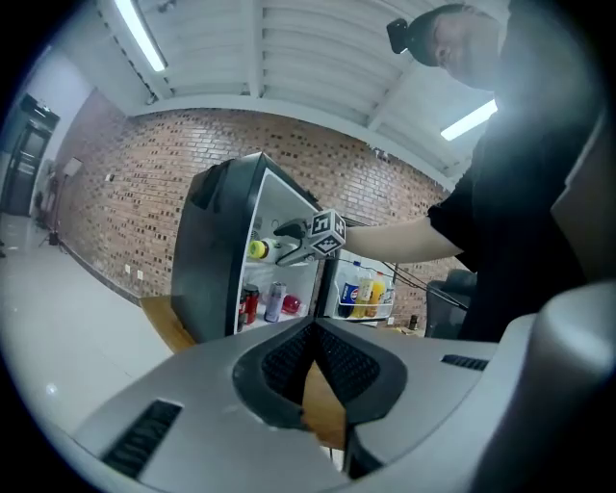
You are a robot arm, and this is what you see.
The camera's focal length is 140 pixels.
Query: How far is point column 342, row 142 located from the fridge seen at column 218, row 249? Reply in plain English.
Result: Just about 183.1 centimeters.
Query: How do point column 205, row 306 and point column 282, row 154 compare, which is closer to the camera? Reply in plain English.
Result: Point column 205, row 306, by the look of it.
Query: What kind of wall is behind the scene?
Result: A brick wall
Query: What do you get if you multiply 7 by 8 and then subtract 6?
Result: 50
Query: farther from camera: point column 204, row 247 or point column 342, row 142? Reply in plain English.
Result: Point column 342, row 142 is farther.
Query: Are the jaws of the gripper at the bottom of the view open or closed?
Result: The dark jaws look closed or nearly closed, with their tips close together.
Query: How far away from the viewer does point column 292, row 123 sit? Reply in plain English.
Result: 138.0 centimeters from the camera.
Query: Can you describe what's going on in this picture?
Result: A person in dark clothing, with a small device on their cap, is reaching toward an open fridge with a gripper that has black-and-white markers on it. Drinks and other items sit inside the fridge and in its door. The room has a brick wall, a pale shiny floor and bright strip lights on the ceiling.
